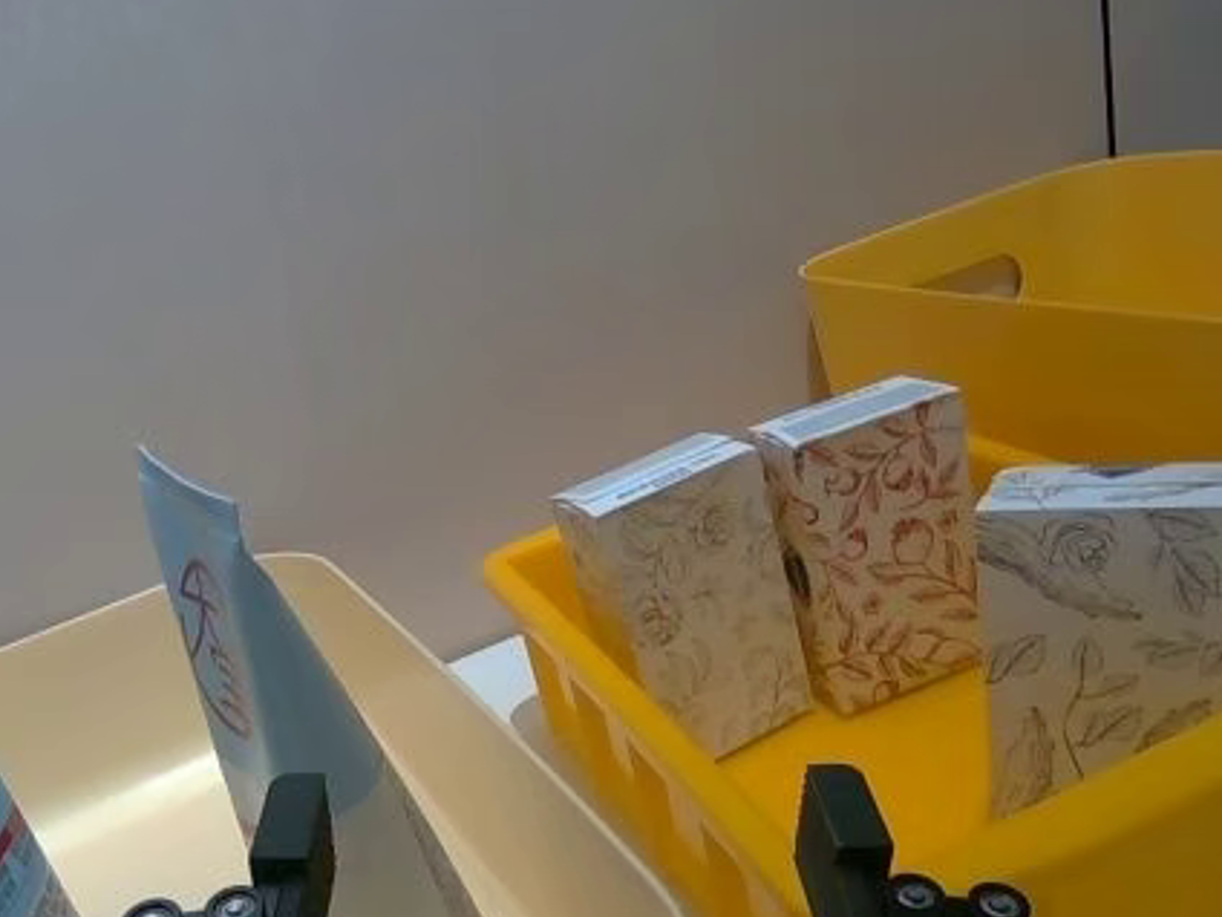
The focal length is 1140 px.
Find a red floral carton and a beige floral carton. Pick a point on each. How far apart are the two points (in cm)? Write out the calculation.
Red floral carton: at (874, 546), depth ≈ 37.0 cm
Beige floral carton: at (684, 592), depth ≈ 36.3 cm
Offset across the image ≈ 6.5 cm
Depth offset = 37.0 - 36.3 = 0.7 cm
Distance = √(offset across the image² + depth offset²) = √(6.5² + 0.7²) = 6.5 cm
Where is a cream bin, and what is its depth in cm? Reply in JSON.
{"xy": [577, 846], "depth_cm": 26.2}
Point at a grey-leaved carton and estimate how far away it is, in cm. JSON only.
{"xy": [1113, 621], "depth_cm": 27.4}
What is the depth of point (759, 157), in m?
0.498
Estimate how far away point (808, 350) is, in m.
0.539
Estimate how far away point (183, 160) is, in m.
0.417
